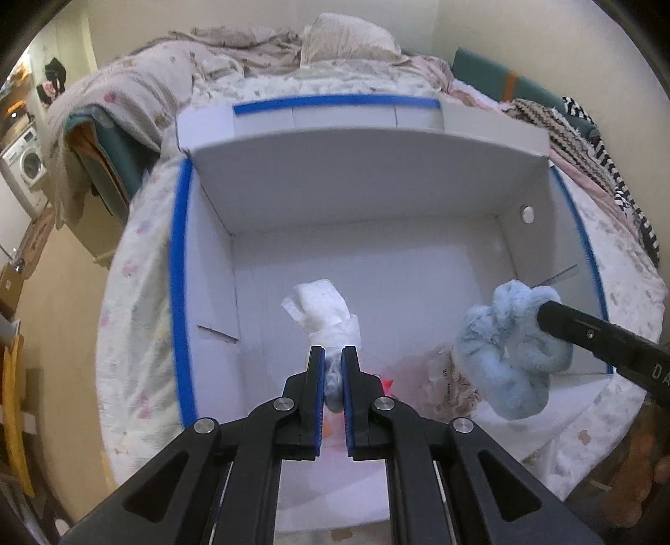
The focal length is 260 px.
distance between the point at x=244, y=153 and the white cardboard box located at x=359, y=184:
10.0 cm
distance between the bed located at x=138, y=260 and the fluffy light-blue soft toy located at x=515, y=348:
38.9 cm
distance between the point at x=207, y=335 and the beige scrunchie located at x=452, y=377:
20.7 cm
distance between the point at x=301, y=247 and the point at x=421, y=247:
12.6 cm
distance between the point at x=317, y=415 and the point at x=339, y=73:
92.8 cm
